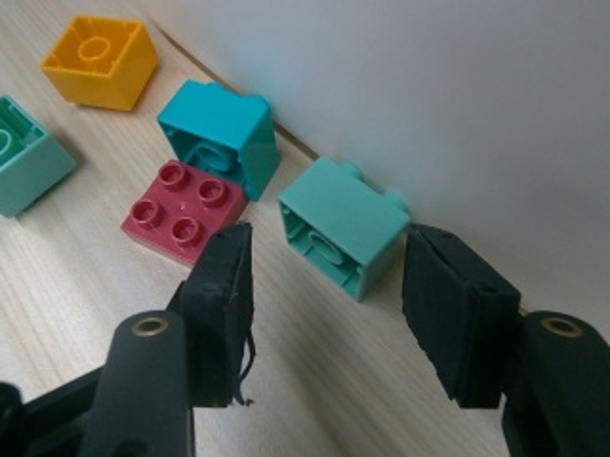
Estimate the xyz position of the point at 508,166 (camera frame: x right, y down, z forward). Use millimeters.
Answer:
(39, -12, 80)

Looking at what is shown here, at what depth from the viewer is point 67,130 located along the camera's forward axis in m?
0.171

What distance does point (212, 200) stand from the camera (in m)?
0.134

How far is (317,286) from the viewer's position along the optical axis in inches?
5.29

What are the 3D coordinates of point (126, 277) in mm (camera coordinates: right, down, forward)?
(-61, 17, 139)

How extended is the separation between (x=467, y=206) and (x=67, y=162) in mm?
140

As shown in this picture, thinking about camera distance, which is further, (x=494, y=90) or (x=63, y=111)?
(x=63, y=111)

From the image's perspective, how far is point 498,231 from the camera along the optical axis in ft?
0.282

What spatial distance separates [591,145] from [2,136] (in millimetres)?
175

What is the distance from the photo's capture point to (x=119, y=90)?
0.520 ft

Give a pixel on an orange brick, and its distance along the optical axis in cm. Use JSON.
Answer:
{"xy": [100, 58], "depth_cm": 15.9}

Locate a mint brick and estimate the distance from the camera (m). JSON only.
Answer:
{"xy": [2, 153], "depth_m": 0.140}

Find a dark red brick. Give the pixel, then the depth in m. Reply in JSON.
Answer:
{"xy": [183, 212], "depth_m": 0.139}

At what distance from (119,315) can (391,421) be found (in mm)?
90

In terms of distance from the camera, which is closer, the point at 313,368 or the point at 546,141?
the point at 546,141

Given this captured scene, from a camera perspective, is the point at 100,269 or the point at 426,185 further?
the point at 100,269

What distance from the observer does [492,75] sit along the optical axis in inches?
2.68

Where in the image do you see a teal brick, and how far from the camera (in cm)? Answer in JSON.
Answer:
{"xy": [220, 134], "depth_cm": 12.5}

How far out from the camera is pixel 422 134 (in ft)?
0.302

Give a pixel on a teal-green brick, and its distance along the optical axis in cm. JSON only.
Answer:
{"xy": [342, 229], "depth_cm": 10.8}

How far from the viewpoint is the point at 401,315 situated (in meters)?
0.129

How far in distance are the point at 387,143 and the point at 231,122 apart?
0.050 meters
